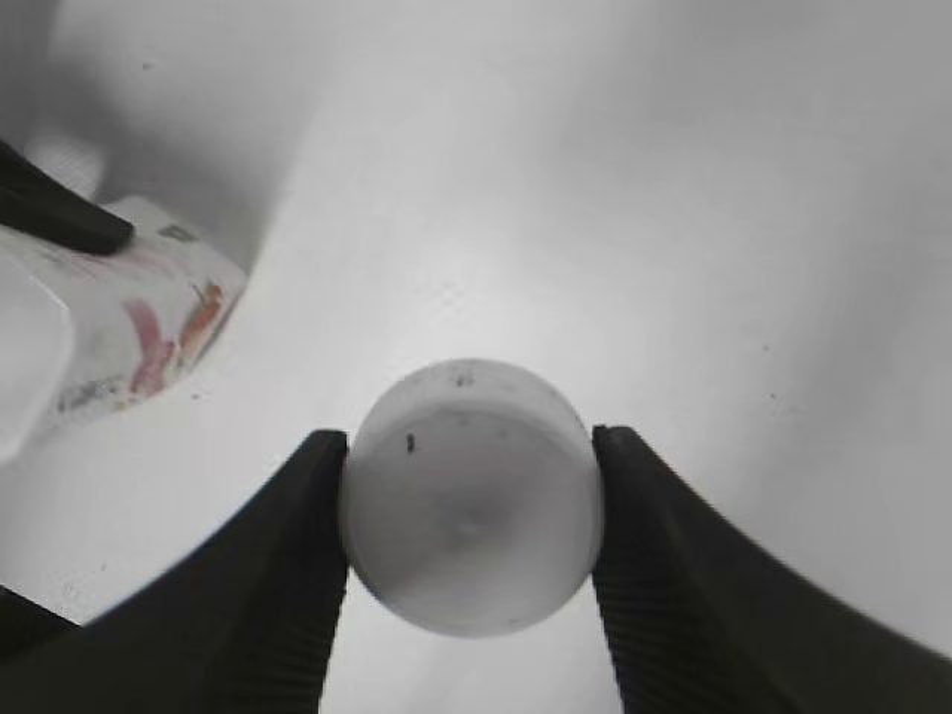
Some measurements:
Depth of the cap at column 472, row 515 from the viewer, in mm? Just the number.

99

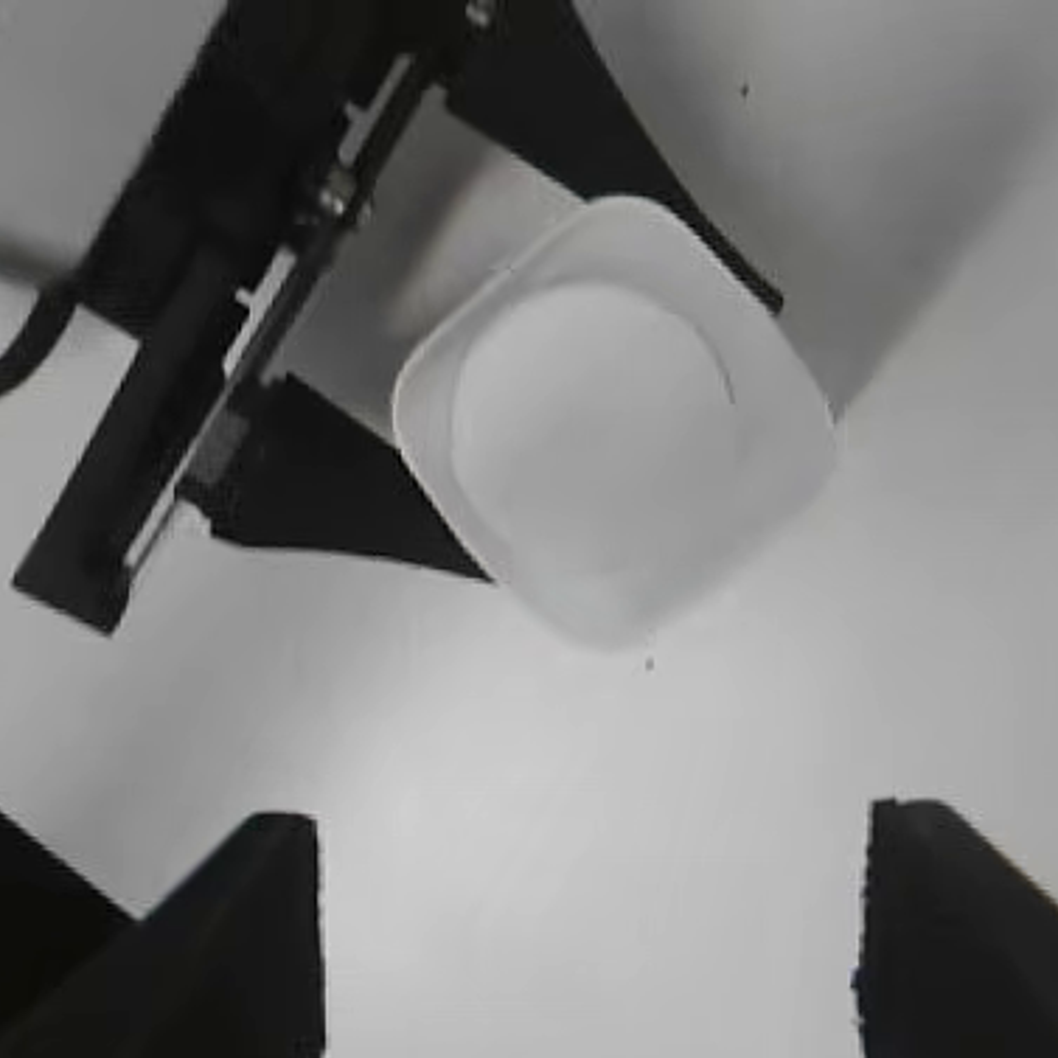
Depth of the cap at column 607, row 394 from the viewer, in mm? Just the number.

176

